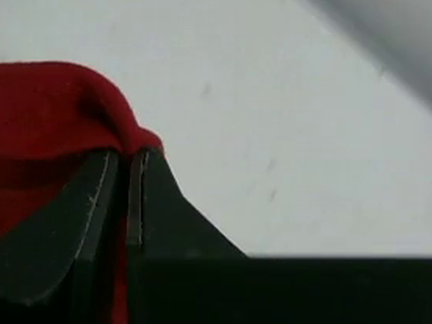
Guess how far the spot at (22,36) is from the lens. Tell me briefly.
44.5 cm or so.
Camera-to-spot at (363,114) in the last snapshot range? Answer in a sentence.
That's 66.8 cm.
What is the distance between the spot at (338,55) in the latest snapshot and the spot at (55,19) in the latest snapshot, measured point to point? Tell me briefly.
About 32.7 cm.
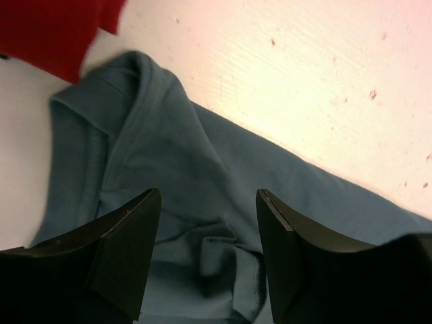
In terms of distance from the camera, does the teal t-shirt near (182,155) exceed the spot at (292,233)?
yes
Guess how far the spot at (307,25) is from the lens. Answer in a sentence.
The spot at (307,25) sits about 18.6 cm away.
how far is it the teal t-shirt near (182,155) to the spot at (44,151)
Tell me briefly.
Approximately 8.7 cm.
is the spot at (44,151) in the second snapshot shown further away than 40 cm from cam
no
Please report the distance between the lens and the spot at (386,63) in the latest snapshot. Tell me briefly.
About 20.6 cm from the camera.
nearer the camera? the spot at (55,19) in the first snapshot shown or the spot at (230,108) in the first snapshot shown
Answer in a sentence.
The spot at (55,19) in the first snapshot shown is nearer the lens.
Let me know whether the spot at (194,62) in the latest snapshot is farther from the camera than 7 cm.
yes
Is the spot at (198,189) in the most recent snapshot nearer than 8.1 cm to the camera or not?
no
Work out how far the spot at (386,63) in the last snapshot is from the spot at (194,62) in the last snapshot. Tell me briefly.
approx 15.5 cm
